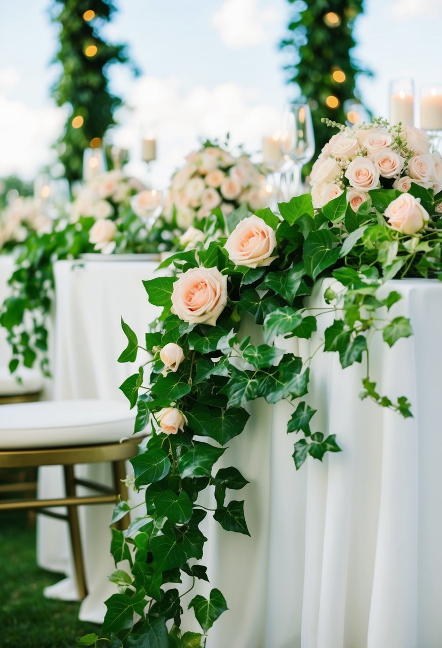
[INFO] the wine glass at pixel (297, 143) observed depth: 2.5 meters.
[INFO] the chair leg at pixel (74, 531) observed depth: 2.4 meters.
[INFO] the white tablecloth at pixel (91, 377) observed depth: 2.5 meters.
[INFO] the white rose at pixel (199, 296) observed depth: 1.8 meters.
